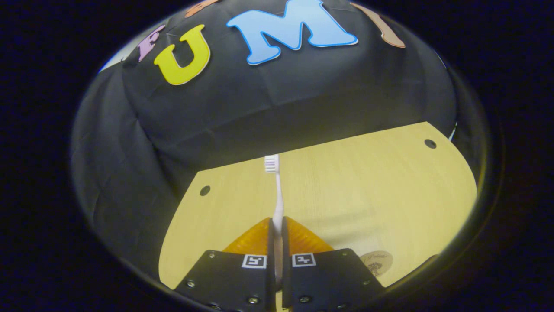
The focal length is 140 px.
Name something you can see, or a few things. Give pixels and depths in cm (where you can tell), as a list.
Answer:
- coaster (377,262)
- desktop (368,181): 31.1 cm
- toothbrush (280,207): 14.9 cm

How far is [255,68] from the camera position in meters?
0.341

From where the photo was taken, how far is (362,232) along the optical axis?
21.1 cm

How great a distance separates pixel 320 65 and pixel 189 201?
813 millimetres

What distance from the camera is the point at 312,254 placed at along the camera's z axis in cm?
6.8

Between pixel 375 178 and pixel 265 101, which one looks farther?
pixel 265 101

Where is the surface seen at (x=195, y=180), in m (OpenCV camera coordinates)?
(-0.469, 0.133, 0.681)

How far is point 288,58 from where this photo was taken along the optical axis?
0.309 meters

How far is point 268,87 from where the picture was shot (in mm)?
387

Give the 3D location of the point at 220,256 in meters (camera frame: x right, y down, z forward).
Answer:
(-0.037, 0.070, 0.062)

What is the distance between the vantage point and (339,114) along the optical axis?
0.427 m

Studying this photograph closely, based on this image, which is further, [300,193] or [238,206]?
[238,206]

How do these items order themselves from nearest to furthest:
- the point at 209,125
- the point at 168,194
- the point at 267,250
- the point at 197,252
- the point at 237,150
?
1. the point at 267,250
2. the point at 197,252
3. the point at 209,125
4. the point at 237,150
5. the point at 168,194

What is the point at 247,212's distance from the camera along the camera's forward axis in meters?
0.403

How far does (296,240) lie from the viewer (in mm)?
93

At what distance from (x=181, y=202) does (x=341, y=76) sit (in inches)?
36.09

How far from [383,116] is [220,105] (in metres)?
0.633

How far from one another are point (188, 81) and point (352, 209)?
707mm
